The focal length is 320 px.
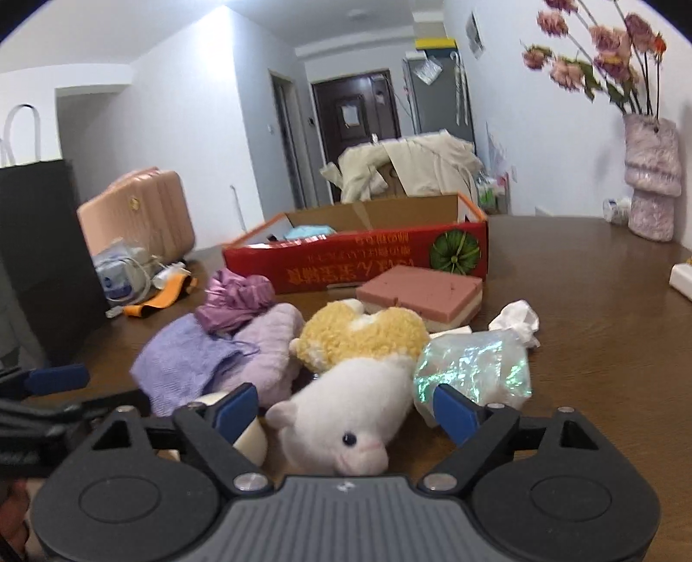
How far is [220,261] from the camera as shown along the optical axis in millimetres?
626

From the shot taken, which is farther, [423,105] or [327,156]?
[327,156]

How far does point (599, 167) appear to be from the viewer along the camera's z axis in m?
0.642

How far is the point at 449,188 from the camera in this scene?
1007 millimetres

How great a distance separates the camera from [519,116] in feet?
3.991

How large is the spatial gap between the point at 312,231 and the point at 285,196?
300.5 centimetres

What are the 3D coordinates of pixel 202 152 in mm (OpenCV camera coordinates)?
(-1366, -1501, 2517)

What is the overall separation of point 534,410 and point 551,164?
4.141 ft

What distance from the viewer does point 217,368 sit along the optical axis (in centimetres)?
21.3

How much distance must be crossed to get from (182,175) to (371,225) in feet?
9.702

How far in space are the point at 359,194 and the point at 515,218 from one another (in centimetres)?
64.9

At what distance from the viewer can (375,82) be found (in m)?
3.674

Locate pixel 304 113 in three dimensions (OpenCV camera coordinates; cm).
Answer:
(-59.4, -268.9, 372.6)

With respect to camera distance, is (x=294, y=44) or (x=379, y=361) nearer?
(x=379, y=361)

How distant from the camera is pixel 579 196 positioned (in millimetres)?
818

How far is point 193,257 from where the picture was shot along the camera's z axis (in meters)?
0.719

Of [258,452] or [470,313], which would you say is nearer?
[258,452]

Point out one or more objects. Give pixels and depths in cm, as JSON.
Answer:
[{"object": "white plush toy", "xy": [346, 415], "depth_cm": 15.2}, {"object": "bench", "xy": [584, 346], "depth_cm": 21.3}]
